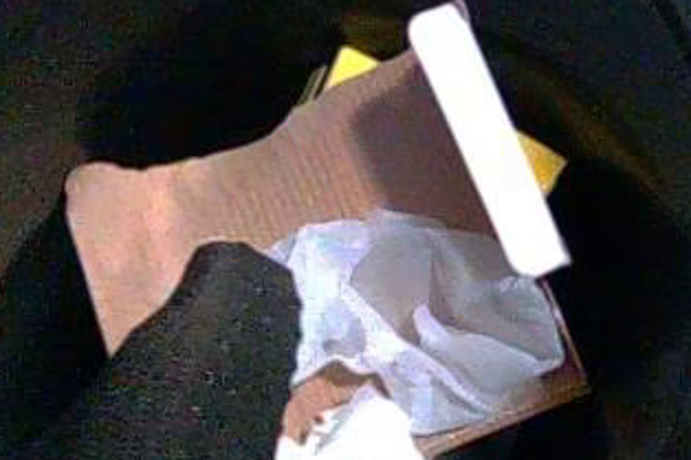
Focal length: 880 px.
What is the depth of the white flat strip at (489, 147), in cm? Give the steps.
Actual size ≈ 8.9 cm
Edge pixels: (430, 10), (544, 273)
Size in pixels = √((544 − 430)² + (273 − 10)²) = 287 px
Distance from the camera = focal length × actual size / size in pixels = 880 × 8.9 / 287 = 27.3 cm
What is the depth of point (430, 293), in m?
0.306
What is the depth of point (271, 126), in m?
0.358
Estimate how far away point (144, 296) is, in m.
0.302
